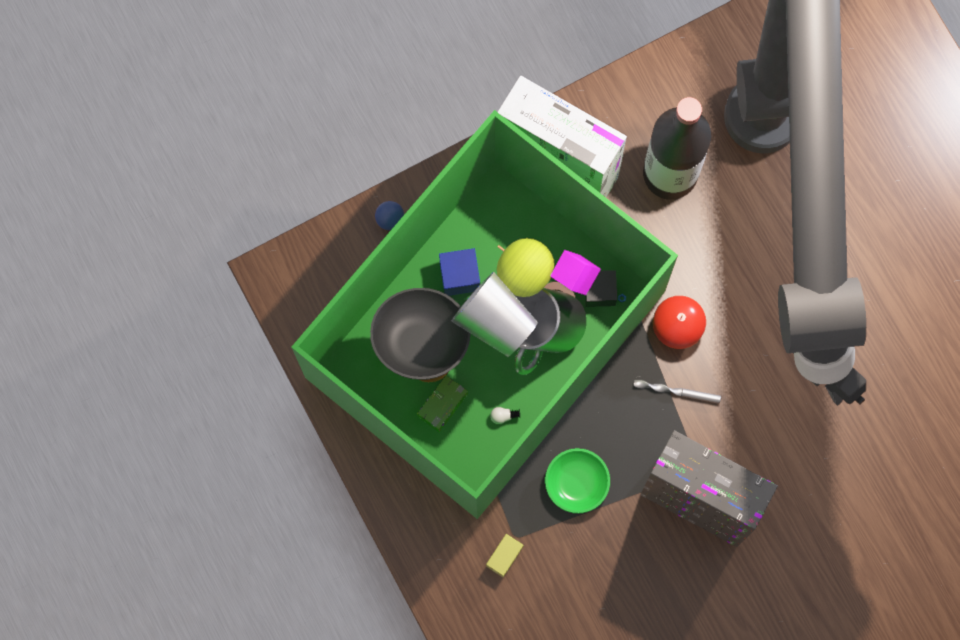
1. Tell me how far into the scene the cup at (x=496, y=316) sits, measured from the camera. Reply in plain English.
The z-distance from the camera to the cup at (x=496, y=316) is 2.88 m.
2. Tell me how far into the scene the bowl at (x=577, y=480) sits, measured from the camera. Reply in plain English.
The z-distance from the camera to the bowl at (x=577, y=480) is 3.05 m.
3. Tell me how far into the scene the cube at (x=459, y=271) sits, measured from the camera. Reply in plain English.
The z-distance from the camera to the cube at (x=459, y=271) is 3.06 m.
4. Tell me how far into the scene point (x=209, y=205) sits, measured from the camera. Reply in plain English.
The z-distance from the camera to point (x=209, y=205) is 3.86 m.
